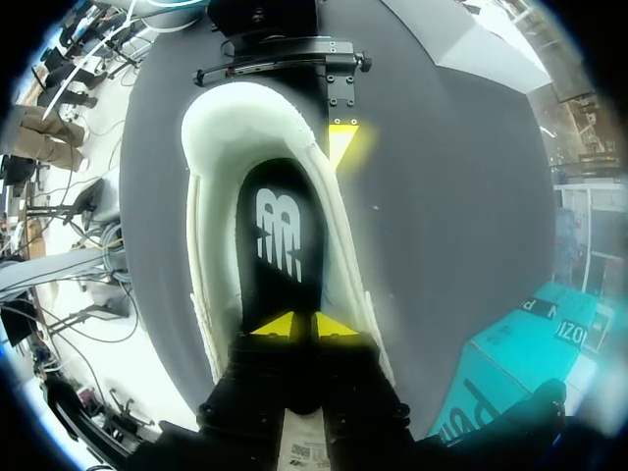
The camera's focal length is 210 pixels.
Operator: From the camera, how far is the dark insole at <281, 245>? Answer in a sentence.
Robot: The camera is 13.0 centimetres from the dark insole at <281, 245>.
Operator: Okay, point <155, 356> versus point <274, 109>: which one's closer to the camera? Answer in a sentence.
Robot: The closer one is point <274, 109>.
Operator: Kindly provide the distance between point <201, 361> and the dark insole at <281, 245>. Tell me briefly.
Robot: Straight line: 17.9 centimetres.
